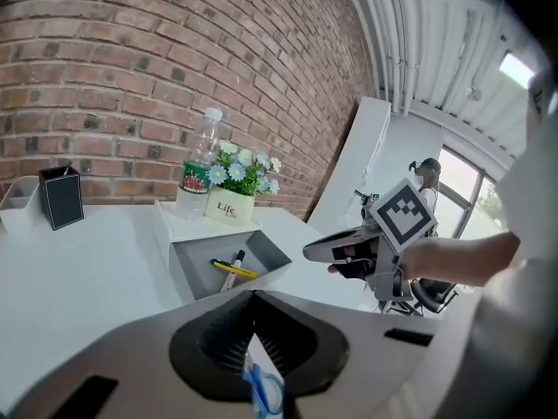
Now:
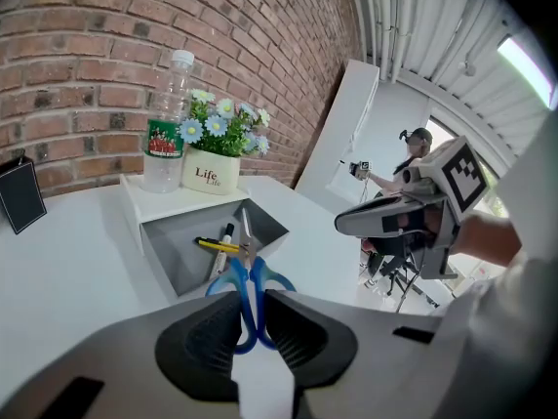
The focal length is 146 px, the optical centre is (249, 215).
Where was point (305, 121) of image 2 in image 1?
[320, 157]
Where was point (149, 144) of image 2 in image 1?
[184, 181]
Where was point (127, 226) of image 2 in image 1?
[156, 242]
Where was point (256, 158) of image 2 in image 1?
[271, 191]
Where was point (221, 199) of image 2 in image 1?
[237, 229]
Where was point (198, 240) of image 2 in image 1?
[213, 261]
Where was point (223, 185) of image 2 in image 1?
[239, 217]
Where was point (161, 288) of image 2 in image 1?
[180, 298]
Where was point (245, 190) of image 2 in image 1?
[257, 223]
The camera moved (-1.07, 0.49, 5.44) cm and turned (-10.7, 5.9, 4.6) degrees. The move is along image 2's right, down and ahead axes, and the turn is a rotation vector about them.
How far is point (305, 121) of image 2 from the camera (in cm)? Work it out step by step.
In image 1: (320, 157)
Lens distortion: too large to triangulate
Depth by eye ≈ 92.6 cm
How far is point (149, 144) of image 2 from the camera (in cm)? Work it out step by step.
In image 1: (184, 181)
Lens distortion: too large to triangulate
Depth by eye ≈ 18.4 cm
